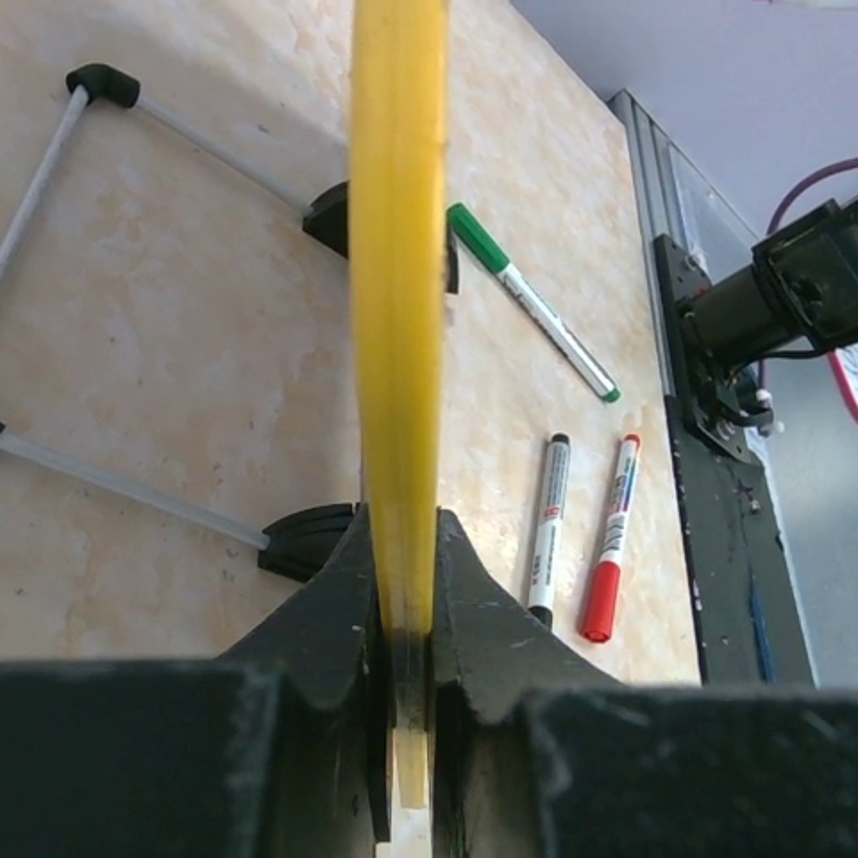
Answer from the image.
After giving the photo a quarter turn to the right, is the gripper above or below the marker at pixel (597, 624)?

above

If the yellow strip at pixel (397, 120) gets picked up only if it is not farther from the camera than the marker at pixel (597, 624), does the yellow strip at pixel (397, 120) get picked up?

yes

Moving the marker at pixel (597, 624) only sideways to close the gap with the yellow strip at pixel (397, 120), does it go left or right?

left

